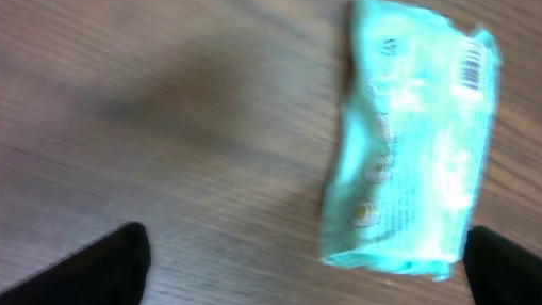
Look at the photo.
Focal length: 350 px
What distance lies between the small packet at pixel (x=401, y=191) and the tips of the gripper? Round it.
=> 3in
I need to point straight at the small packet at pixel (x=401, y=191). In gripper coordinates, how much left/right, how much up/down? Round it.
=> 2in right, 1in down
